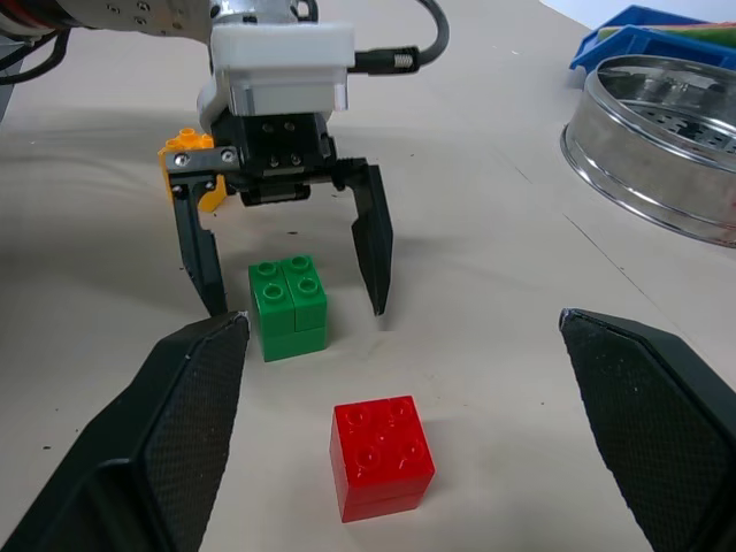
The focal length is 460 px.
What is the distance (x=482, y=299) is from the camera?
0.843 feet

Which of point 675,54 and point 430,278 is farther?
point 675,54

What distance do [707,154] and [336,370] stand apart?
301 millimetres

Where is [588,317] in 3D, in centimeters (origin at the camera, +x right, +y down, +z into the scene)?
(4.6, 0.8, 9.1)

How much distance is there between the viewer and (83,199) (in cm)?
28.2

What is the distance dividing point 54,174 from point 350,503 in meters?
0.285

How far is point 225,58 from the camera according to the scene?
0.141 m

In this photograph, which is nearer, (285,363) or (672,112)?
(285,363)

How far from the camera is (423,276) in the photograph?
0.868ft

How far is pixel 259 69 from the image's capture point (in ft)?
0.474

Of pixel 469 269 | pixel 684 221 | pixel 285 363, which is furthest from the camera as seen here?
pixel 684 221

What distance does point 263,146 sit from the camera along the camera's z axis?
0.654 feet

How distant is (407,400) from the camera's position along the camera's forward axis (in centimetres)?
16.6

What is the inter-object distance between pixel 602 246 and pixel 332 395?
8.56 inches

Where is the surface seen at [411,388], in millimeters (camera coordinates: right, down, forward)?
(23, 52, 212)

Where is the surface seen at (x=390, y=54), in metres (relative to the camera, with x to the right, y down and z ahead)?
(0.011, -0.087, 0.177)

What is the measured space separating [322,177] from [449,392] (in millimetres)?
120

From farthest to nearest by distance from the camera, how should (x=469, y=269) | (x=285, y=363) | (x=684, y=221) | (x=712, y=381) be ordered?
(x=684, y=221) > (x=469, y=269) > (x=285, y=363) > (x=712, y=381)

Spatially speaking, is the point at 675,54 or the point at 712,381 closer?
the point at 712,381

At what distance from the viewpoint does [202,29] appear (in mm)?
227

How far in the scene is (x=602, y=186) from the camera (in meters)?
0.365

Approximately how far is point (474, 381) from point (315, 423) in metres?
0.078

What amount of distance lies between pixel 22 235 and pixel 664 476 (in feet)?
1.007
